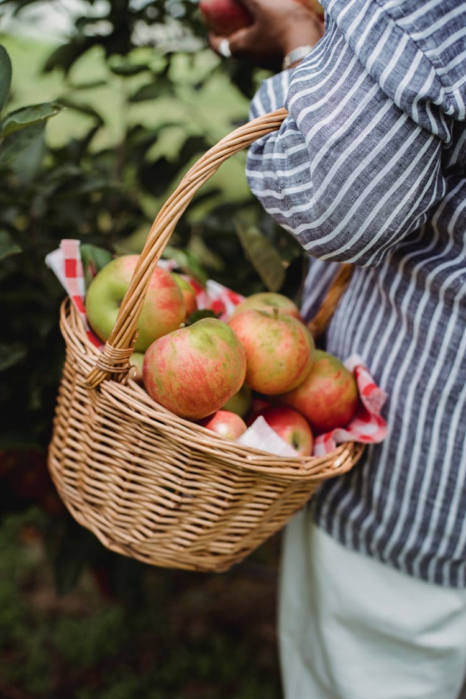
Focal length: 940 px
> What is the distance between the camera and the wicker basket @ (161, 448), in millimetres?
The wicker basket @ (161, 448) sits about 696 mm away.
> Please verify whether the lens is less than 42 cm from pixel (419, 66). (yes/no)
No.
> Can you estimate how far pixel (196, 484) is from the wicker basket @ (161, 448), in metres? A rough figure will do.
Roughly 0.04 m.
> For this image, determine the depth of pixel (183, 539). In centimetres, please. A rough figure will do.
75 cm.
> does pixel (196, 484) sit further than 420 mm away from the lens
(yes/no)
Yes.
